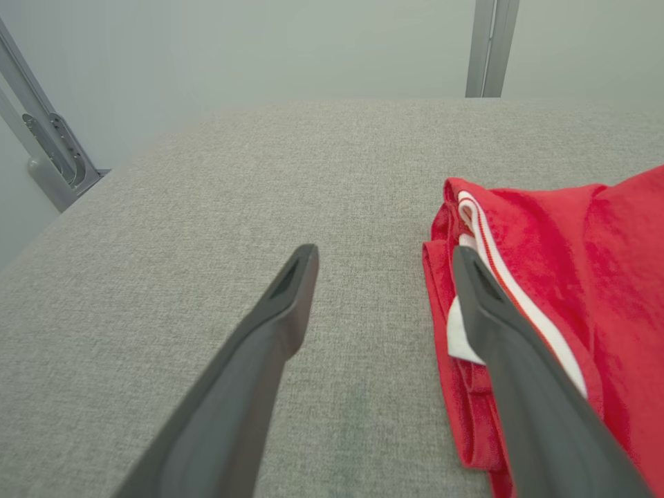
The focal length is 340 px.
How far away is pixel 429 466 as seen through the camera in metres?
0.129

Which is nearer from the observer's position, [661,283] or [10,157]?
[661,283]

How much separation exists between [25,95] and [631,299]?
1.163 m

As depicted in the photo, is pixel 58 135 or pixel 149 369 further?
pixel 58 135

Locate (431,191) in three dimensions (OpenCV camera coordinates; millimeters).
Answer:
(71, -42, 232)

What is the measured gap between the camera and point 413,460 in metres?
0.131

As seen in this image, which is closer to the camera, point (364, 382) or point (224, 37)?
point (364, 382)

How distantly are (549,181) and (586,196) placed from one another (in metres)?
0.075

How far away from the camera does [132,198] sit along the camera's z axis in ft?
0.964

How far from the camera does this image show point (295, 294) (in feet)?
0.290

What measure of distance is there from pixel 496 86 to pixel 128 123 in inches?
33.24

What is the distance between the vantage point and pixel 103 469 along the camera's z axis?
0.150 meters

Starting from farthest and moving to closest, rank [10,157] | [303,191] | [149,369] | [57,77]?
[57,77] > [10,157] > [303,191] > [149,369]

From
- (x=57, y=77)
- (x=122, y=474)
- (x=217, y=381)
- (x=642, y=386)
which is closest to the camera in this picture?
(x=217, y=381)

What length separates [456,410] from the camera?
0.132m

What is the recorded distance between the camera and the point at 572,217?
14.8 centimetres

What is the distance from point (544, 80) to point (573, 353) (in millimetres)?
682

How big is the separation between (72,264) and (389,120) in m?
0.283

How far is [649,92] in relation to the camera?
555mm

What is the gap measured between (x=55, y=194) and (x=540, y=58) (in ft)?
3.118

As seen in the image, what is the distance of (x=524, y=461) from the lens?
57 mm

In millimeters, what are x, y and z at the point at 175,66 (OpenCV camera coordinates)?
(-326, -386, 733)

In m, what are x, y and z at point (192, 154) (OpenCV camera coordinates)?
(-0.130, -0.090, 0.335)
